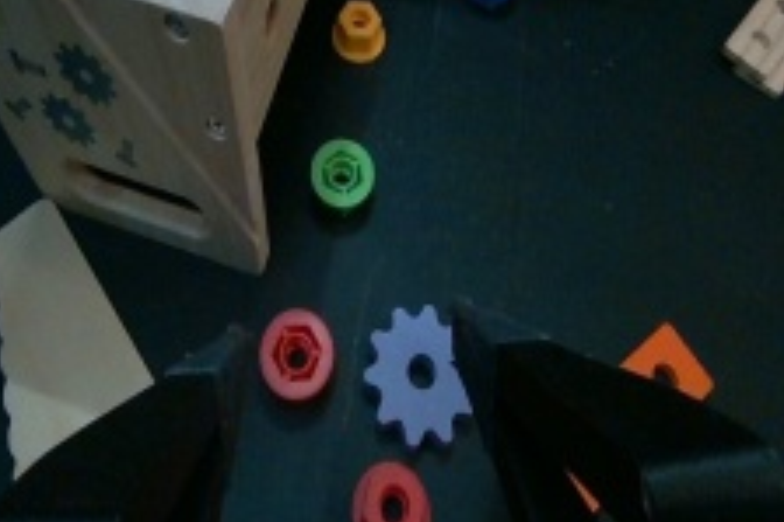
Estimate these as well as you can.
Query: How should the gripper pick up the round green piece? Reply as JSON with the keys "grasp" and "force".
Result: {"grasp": "close the fingers on opposite sides of its round rim", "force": "gentle"}
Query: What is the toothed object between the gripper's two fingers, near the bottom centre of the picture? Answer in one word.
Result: Gear
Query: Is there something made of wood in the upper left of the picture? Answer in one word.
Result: Yes
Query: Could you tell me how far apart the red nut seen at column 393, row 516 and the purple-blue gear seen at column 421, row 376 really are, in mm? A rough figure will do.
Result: 48
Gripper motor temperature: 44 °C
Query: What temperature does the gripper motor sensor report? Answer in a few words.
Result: 44 °C
